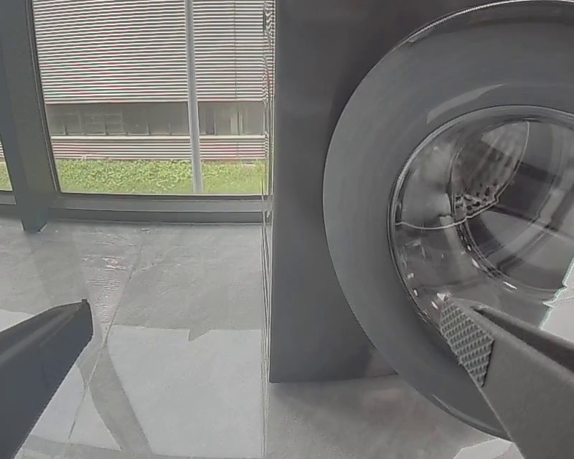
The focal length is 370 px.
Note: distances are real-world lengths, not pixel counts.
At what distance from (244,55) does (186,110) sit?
247 mm

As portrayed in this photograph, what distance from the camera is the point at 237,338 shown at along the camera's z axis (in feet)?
2.74

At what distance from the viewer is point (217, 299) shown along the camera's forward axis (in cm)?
93.4

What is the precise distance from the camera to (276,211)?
501 mm

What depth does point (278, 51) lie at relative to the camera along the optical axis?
0.38 m

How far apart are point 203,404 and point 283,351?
0.19m

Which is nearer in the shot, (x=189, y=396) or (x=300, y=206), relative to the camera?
(x=300, y=206)

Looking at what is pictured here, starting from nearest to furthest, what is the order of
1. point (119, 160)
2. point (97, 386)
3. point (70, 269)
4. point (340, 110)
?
point (340, 110), point (97, 386), point (70, 269), point (119, 160)

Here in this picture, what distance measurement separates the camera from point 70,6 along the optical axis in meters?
0.84

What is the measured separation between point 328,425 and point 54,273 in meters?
0.79

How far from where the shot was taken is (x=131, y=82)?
995 millimetres

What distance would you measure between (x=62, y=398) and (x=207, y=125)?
819 mm

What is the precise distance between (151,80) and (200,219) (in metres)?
0.47

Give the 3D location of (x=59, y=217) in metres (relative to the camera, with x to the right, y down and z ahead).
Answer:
(-0.763, -0.005, 1.147)

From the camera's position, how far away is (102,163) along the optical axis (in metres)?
1.14

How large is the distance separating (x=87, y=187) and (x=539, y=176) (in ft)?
4.16

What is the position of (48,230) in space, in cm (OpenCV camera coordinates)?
(-77.2, 4.1, 109.9)

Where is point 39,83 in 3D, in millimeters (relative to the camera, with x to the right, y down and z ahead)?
(-776, -414, 945)

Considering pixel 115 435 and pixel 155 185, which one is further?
pixel 155 185

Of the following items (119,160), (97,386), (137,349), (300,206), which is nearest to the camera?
(300,206)

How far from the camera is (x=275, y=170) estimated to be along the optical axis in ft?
1.53

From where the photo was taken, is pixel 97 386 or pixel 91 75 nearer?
pixel 97 386

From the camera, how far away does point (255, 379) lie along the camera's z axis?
0.76 meters
